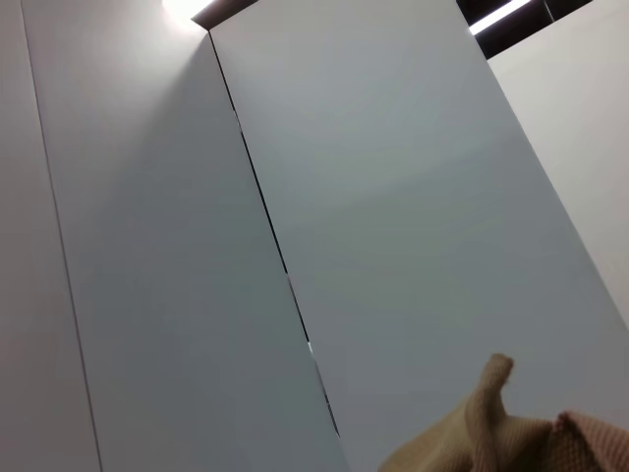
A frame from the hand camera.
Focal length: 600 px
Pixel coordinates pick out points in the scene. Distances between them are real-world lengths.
Measured point to point, point (562,178) and point (461,226) are 225.2 cm apart.
The camera is separated from point (239,338) by 85.6 cm.
Point (330,31) has a depth from the camera of 109.6 cm.
Of point (562,178) and point (461,226), the one nearer the lens is point (461,226).
Comparing point (521,244) with point (601,159), the nearer to the camera is point (521,244).
The scene depth at point (461,196) is 92.1 cm.
